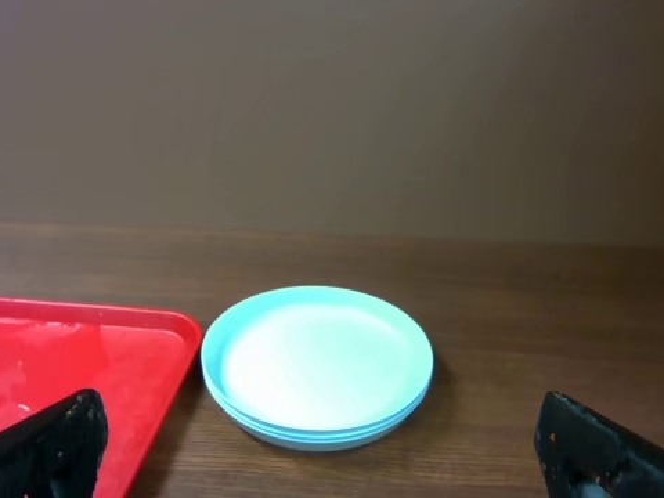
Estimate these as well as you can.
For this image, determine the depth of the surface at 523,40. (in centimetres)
53.5 cm
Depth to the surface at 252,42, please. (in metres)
0.532 m
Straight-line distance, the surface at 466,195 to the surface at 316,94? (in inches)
9.6 in
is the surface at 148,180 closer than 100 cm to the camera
Yes
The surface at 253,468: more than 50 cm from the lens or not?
No
